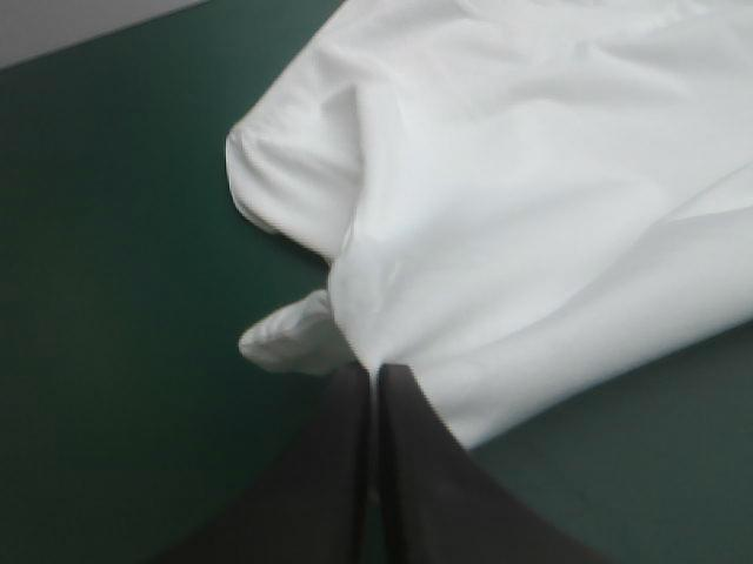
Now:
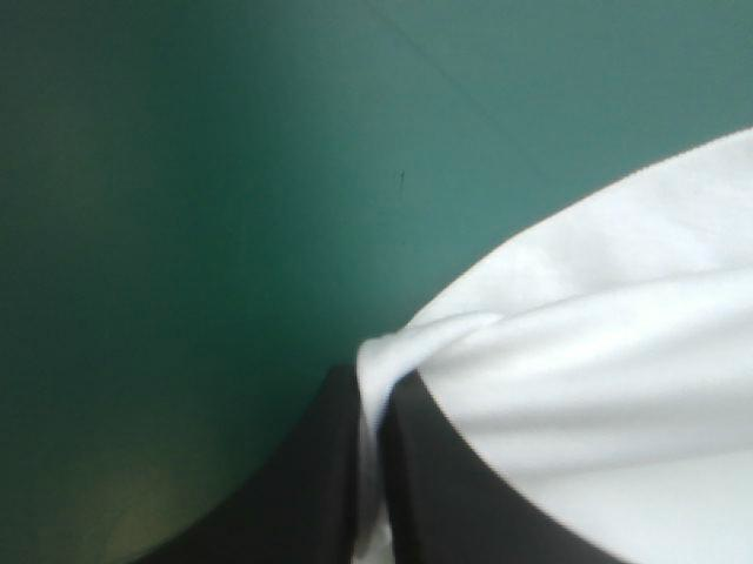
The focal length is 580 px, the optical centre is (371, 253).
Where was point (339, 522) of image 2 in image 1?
on the gripper
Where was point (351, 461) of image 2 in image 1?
on the gripper
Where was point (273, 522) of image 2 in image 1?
on the gripper
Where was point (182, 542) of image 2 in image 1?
on the gripper
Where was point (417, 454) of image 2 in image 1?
on the gripper
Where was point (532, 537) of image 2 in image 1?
on the gripper
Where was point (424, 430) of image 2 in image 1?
on the gripper
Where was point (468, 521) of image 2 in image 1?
on the gripper
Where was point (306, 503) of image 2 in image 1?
on the gripper
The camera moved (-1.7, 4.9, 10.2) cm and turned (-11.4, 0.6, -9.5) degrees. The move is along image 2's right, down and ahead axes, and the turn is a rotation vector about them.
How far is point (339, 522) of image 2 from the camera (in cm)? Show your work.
Match in image 1: it moves with the camera, so can't triangulate
Depth by eye ≈ 6.8 cm
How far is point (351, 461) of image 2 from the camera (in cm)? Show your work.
Match in image 1: it moves with the camera, so can't triangulate
Depth by eye ≈ 8.9 cm
